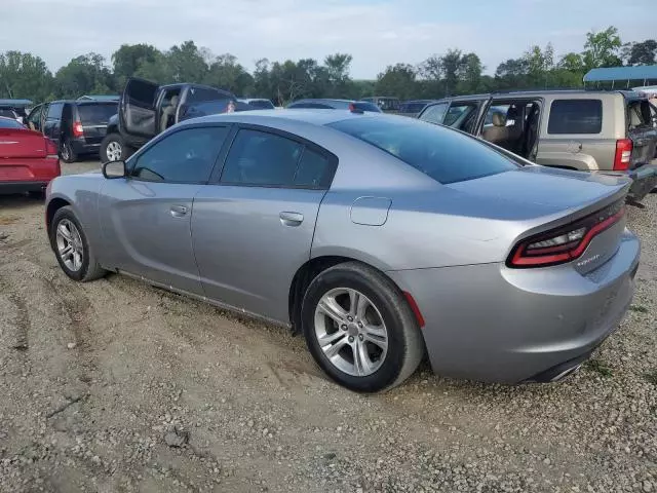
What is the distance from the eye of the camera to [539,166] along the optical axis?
3.72 m

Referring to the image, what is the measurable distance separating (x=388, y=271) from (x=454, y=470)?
3.10ft

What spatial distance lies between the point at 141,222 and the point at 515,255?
2740 millimetres

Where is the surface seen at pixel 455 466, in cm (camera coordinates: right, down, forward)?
(56, 98, 249)

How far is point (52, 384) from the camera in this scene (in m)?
3.21

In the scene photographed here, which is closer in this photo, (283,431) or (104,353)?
(283,431)

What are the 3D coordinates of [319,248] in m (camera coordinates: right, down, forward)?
(-0.05, 0.01, 3.01)

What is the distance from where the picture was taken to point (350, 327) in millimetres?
3037

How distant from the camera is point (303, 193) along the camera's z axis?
319cm

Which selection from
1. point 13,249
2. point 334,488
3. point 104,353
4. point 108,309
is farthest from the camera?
point 13,249

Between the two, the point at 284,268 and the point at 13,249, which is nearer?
the point at 284,268

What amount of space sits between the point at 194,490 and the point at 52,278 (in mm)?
3370

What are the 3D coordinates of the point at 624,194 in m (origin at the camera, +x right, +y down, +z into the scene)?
(1.60, -0.28, 3.04)

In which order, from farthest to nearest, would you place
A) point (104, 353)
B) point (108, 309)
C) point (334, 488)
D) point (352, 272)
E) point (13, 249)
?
1. point (13, 249)
2. point (108, 309)
3. point (104, 353)
4. point (352, 272)
5. point (334, 488)

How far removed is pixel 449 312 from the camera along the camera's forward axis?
2.63m

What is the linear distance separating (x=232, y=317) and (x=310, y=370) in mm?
1000

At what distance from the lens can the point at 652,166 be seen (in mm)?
6898

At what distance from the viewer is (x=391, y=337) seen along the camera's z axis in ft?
9.23

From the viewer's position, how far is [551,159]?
259 inches

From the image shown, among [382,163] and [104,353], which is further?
[104,353]

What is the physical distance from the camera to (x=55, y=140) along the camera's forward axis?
14.4 meters

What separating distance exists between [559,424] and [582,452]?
23cm

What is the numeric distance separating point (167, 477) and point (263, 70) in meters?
76.1
